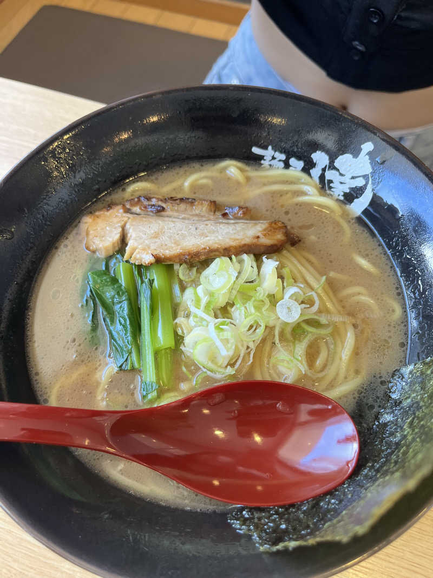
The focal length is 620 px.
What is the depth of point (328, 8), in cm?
33.6
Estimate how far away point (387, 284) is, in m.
0.308
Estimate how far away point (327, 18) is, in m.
0.341
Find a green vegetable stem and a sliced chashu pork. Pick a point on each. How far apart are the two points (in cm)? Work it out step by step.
Green vegetable stem: pixel (146, 343), depth ≈ 28.8 cm
Sliced chashu pork: pixel (179, 232), depth ≈ 31.6 cm
Offset in the image plane ≈ 5.6 cm
Depth offset = 31.6 - 28.8 = 2.8 cm
Straight-line distance = √(offset in the image plane² + depth offset²) = √(5.6² + 2.8²) = 6.3 cm
